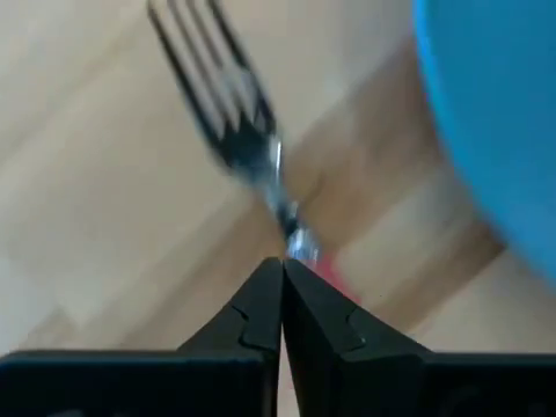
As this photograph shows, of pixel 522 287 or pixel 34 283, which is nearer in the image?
pixel 34 283

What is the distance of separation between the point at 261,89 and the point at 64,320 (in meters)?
0.12

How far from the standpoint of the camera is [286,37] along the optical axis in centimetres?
13.6

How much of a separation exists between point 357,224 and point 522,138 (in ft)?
0.21

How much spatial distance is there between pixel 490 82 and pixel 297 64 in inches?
2.66

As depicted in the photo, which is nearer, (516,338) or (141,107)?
(141,107)

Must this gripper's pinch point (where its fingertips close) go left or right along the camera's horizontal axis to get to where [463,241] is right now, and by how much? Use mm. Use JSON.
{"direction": "right", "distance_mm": 70}

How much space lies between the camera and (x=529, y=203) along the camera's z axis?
0.14 m

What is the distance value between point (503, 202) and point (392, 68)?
62 millimetres

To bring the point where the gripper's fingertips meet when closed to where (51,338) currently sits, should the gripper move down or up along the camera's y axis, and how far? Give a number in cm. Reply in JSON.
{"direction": "down", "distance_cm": 3.1}

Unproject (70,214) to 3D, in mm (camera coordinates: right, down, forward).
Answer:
(-78, 2, 136)

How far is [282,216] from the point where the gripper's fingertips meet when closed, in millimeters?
38

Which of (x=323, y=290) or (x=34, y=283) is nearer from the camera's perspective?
(x=323, y=290)

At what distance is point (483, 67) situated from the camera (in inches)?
5.28

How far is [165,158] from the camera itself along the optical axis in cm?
13.7

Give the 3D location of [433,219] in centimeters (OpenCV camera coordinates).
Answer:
(6.0, 0.4, 15.0)

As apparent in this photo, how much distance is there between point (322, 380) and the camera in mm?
68

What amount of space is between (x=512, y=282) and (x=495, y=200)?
4.4 centimetres

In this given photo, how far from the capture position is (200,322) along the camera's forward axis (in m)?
0.14

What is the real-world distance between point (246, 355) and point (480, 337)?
0.15m

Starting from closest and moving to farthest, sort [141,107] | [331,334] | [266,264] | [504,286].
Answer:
1. [331,334]
2. [266,264]
3. [141,107]
4. [504,286]

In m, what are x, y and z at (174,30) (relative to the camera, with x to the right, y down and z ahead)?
(-0.037, -0.064, 0.132)

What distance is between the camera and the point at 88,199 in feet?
0.45

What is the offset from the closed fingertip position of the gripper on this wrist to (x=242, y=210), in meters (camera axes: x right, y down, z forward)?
(-0.016, -0.019, 0.032)

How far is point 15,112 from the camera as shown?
0.424ft

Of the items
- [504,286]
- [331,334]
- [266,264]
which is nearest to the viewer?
[331,334]

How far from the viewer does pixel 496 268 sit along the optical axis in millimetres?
155
